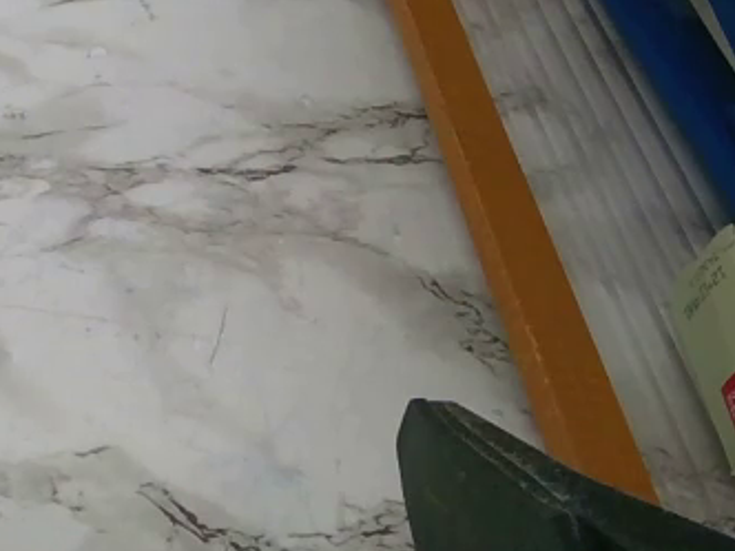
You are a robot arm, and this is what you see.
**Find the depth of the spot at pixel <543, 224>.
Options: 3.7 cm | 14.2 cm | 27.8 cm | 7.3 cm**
27.8 cm

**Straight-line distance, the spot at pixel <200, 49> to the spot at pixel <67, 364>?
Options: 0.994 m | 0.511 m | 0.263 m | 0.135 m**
0.135 m

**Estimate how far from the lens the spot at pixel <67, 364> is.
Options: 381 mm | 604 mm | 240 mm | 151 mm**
240 mm

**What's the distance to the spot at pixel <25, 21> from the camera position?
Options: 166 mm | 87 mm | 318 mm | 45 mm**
318 mm

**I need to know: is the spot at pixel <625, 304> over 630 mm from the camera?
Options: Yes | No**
No

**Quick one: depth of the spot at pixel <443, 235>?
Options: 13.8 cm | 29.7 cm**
29.7 cm

